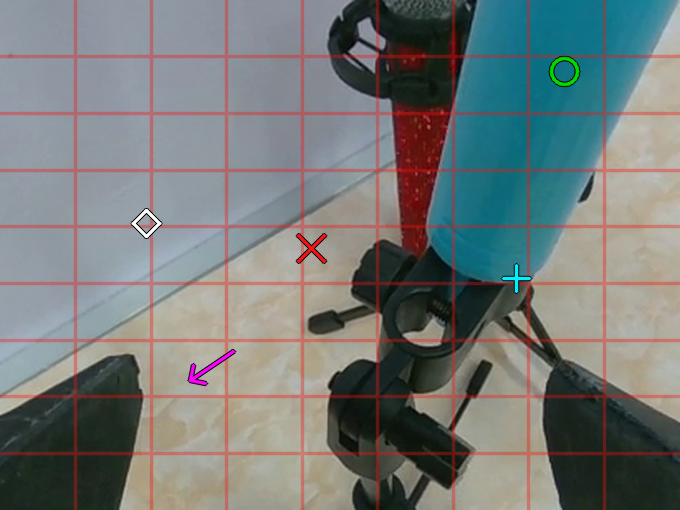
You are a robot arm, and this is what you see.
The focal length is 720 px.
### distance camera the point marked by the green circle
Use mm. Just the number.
128

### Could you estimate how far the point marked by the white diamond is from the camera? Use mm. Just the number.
477

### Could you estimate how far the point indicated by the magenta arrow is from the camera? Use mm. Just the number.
450

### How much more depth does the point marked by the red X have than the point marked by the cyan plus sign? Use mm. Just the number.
318

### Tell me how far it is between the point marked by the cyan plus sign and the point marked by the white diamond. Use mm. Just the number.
350

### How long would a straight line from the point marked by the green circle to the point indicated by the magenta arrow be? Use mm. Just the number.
366

